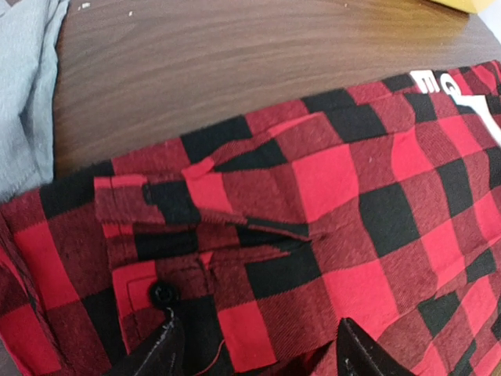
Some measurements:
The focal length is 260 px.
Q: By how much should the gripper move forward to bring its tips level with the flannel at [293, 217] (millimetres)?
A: 52
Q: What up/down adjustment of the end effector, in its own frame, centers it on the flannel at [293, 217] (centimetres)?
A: up: 2.3
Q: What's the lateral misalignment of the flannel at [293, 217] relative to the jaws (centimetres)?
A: right: 1.7
